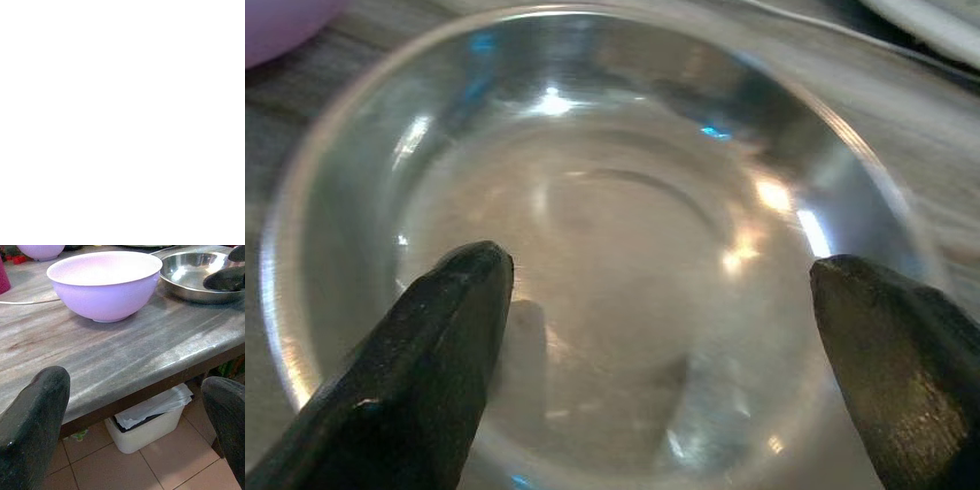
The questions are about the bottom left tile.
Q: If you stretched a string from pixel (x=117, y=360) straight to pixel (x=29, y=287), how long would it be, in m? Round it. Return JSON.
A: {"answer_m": 0.29}
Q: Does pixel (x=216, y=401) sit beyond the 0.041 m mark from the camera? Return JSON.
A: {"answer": true}
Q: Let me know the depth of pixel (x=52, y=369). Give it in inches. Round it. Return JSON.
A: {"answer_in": 4}
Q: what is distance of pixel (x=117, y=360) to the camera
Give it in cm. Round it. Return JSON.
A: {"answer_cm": 22}
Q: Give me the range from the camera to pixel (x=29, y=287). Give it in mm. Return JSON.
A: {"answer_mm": 395}
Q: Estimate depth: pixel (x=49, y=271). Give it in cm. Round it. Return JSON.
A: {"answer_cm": 25}
